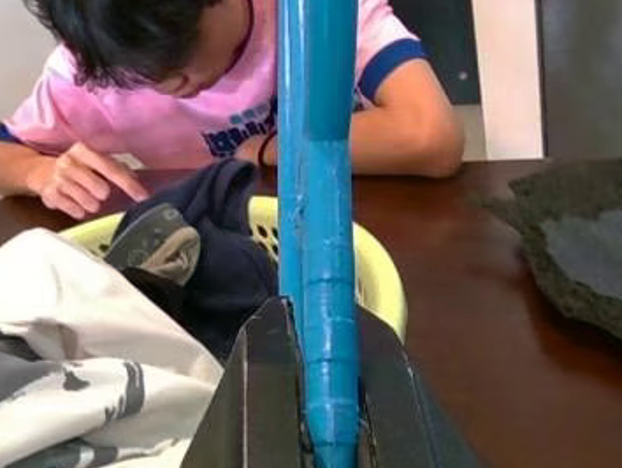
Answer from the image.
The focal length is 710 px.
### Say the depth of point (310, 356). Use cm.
8.1 cm.

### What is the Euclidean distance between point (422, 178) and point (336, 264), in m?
0.561 m.

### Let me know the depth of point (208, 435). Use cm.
7.7 cm.

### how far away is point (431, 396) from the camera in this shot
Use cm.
8.4 cm.

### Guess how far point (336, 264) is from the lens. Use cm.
8.4 cm.

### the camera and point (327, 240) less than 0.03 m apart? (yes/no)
No.

